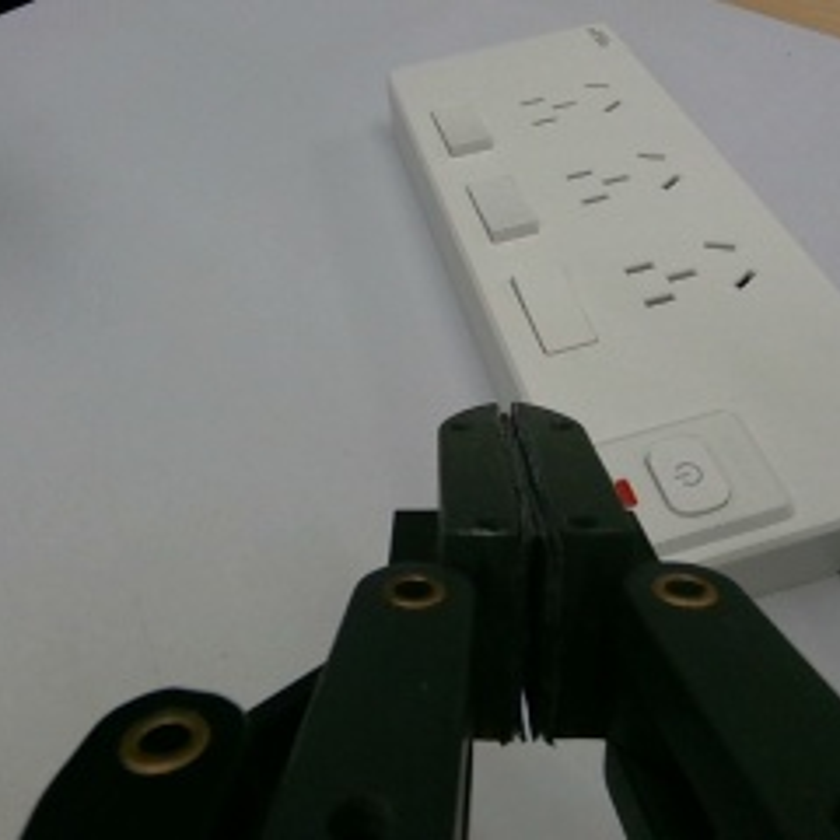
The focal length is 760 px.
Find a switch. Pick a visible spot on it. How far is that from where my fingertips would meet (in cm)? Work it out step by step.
Where the fingertips would meet: at (499, 463), depth: about 11.2 cm
Switch: at (691, 481), depth: about 15.8 cm
Forward = object depth - fingertip depth = 15.8 - 11.2 = 4.6 cm
Right of the fingertips: about 4.3 cm
Down from the fingertips: about 0.6 cm
Distance = sqrt(forward^2 + right^2 + down^2) = sqrt(4.6^2 + 4.3^2 + 0.6^2) = 6.3 cm
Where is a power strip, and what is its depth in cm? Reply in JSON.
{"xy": [666, 323], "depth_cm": 18.8}
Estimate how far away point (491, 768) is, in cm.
15.4
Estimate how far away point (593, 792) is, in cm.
15.0
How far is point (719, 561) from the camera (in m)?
0.15
